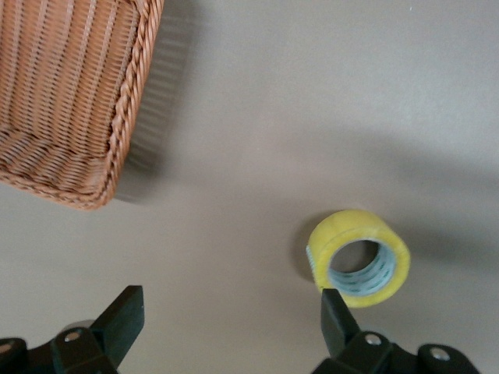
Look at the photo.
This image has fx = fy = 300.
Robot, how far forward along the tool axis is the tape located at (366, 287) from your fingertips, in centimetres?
20.4 centimetres forward.
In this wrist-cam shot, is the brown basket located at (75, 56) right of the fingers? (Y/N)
N.
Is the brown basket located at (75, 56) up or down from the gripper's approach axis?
It's up.
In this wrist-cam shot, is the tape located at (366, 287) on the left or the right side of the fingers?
Right for the tape located at (366, 287).
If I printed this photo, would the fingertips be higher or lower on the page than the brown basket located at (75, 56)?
The fingertips are lower in the photo.
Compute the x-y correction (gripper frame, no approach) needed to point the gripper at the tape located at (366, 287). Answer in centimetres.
It's 15.3 centimetres right and 7.7 centimetres down in the gripper's frame.
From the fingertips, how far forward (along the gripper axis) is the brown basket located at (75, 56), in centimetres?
Approximately 16.6 centimetres.
